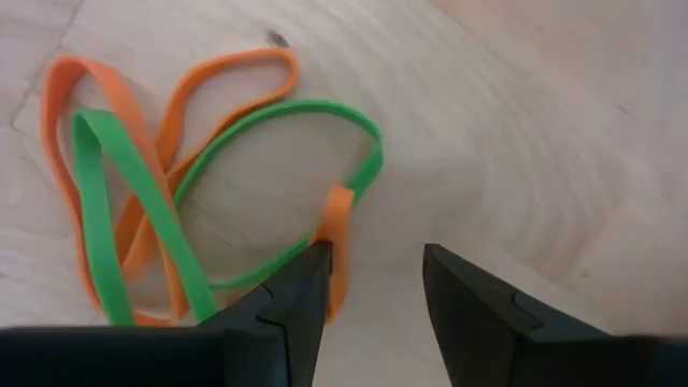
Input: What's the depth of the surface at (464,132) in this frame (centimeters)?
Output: 10.5 cm
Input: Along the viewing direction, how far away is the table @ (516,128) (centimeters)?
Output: 10.6 cm
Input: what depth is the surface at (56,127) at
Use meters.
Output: 0.090 m
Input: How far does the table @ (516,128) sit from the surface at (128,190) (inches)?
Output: 4.5 in
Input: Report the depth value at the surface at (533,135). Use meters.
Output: 0.107 m
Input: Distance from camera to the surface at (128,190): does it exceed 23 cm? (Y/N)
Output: N
